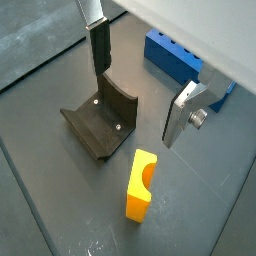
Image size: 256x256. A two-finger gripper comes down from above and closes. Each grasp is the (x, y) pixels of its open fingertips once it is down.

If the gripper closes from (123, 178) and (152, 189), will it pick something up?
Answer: Yes

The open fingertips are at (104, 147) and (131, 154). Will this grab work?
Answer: No

